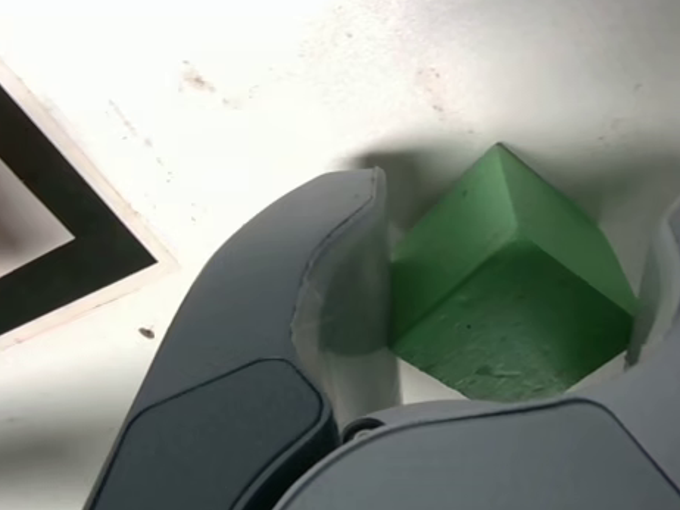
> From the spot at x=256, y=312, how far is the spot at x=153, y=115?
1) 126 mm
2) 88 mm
2) 88 mm
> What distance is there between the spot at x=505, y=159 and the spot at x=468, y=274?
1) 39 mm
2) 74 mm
1) 39 mm
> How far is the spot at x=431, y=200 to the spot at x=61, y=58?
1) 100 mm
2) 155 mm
1) 100 mm
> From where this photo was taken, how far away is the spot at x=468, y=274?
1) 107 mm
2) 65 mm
1) 107 mm
